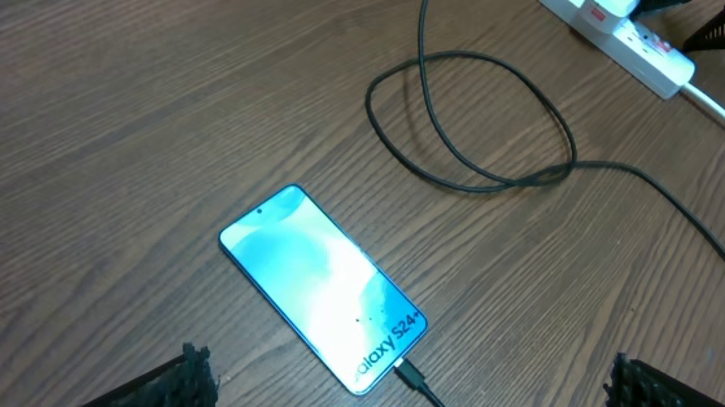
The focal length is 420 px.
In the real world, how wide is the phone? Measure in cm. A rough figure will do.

7

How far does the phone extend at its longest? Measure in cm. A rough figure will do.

16

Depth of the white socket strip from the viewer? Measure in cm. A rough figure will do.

49

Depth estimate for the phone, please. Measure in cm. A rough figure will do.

31

